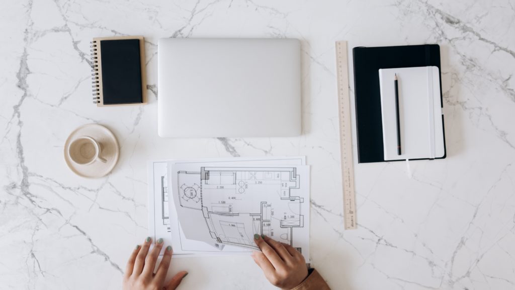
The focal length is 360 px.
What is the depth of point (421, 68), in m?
0.768
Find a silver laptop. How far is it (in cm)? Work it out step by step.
Location: (229, 87)
Endpoints: (157, 87), (299, 87)
Span in pixels = 299 − 157 = 142 px
True span ≈ 29.9 cm
Distance = focal length × true span ÷ span in pixels = 360 × 29.9 ÷ 142 = 75.8 cm
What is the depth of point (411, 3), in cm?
79.4
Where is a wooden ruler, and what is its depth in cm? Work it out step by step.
Location: (345, 136)
Endpoints: (341, 41), (350, 228)
Span in pixels = √((350 − 341)² + (228 − 41)²) = 187 px
True span ≈ 41.4 cm
Distance = focal length × true span ÷ span in pixels = 360 × 41.4 ÷ 187 = 79.7 cm
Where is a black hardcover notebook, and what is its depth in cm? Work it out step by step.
Location: (372, 92)
Endpoints: (358, 162), (400, 46)
Span in pixels = √((400 − 358)² + (162 − 46)²) = 123 px
True span ≈ 26.7 cm
Distance = focal length × true span ÷ span in pixels = 360 × 26.7 ÷ 123 = 78.1 cm
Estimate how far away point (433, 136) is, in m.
0.767
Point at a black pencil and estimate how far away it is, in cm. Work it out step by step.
Location: (398, 114)
Endpoints: (395, 74), (400, 154)
Span in pixels = √((400 − 395)² + (154 − 74)²) = 80 px
True span ≈ 17.1 cm
Distance = focal length × true span ÷ span in pixels = 360 × 17.1 ÷ 80 = 77.0 cm
